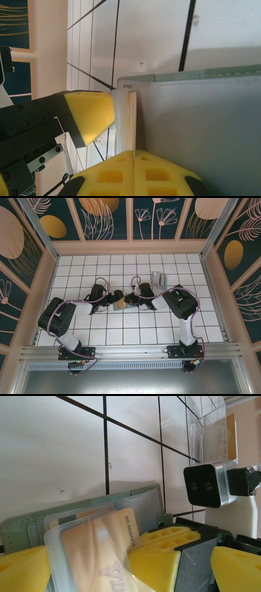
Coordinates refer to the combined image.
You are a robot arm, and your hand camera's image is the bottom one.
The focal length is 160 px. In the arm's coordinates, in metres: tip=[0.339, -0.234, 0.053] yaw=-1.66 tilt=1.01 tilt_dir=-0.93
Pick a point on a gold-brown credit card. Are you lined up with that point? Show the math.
Gold-brown credit card: pixel (128, 524)
Where the gripper would land, going straight down: (98, 547)
Offset right in the image ≈ 0.025 m
Offset up in the image ≈ 0.015 m
Image right, in the arm's axes = (cos(yaw), sin(yaw)) = (cos(-1.66), sin(-1.66)) = (-0.089, -0.996)
Image up, in the arm's axes = (-sin(yaw), cos(yaw)) = (0.996, -0.089)
Move = offset right × image right + offset up × image up = 0.025 × (-0.089, -0.996) + 0.015 × (0.996, -0.089) = (0.013, -0.026) m
Target = tip + move = (0.339, -0.234) + (0.013, -0.026) = (0.352, -0.260) m
Length of the move = √(0.013² + (-0.026)²) = 0.029 m
Lined up (within 0.02 m)? 0.029 ≥ 0.02, so no
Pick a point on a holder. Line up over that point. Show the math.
Holder: pixel (24, 526)
Where the gripper would land, going straight down: (98, 547)
Offset right in the image ≈ -0.043 m
Offset up in the image ≈ 0.015 m
Image right, in the arm's axes = (cos(yaw), sin(yaw)) = (cos(-1.66), sin(-1.66)) = (-0.089, -0.996)
Image up, in the arm's axes = (-sin(yaw), cos(yaw)) = (0.996, -0.089)
Move = offset right × image right + offset up × image up = -0.043 × (-0.089, -0.996) + 0.015 × (0.996, -0.089) = (0.019, 0.041) m
Target = tip + move = (0.339, -0.234) + (0.019, 0.041) = (0.358, -0.193) m
Length of the move = √(0.019² + 0.041²) = 0.045 m
Already lined up (within 0.02 m)? 0.045 ≥ 0.02, so no
